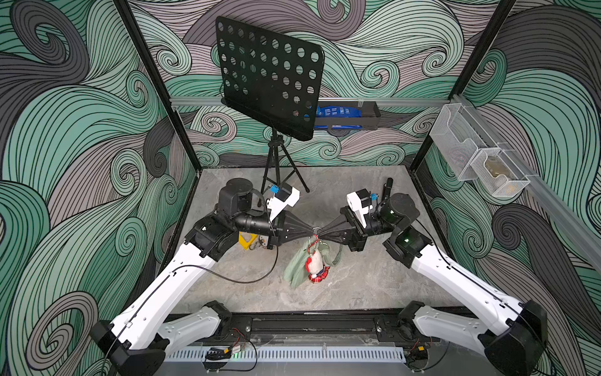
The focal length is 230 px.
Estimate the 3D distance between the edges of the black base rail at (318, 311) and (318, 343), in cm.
9.1
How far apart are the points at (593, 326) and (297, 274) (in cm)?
68.6
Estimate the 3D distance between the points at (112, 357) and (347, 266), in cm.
72.4
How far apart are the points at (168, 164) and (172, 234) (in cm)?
31.9
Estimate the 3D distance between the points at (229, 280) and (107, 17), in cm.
85.1
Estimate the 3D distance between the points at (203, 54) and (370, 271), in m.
1.029
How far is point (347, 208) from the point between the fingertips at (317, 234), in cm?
10.1
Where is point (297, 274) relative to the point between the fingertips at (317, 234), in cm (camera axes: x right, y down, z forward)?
-4.8, 9.9, 0.5
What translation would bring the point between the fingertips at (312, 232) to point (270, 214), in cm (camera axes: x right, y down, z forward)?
-9.7, -4.6, -2.5
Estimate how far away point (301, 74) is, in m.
0.624
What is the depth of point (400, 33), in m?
0.794
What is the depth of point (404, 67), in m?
0.883
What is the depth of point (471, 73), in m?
0.863
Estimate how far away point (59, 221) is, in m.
0.539
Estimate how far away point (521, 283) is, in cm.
68.8
